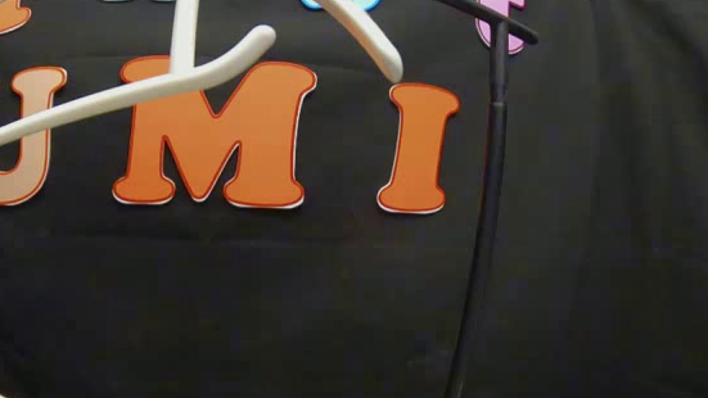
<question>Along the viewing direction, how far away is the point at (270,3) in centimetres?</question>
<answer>about 80.1 centimeters</answer>
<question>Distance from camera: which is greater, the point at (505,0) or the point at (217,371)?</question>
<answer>the point at (505,0)</answer>
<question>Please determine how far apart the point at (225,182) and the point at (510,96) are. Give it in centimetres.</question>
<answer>about 74.6 centimeters</answer>
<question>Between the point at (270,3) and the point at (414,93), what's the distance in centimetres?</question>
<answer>about 39.8 centimeters</answer>
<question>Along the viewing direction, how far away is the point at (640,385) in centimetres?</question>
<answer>about 88.5 centimeters</answer>
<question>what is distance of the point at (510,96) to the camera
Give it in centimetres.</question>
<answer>about 99.7 centimeters</answer>
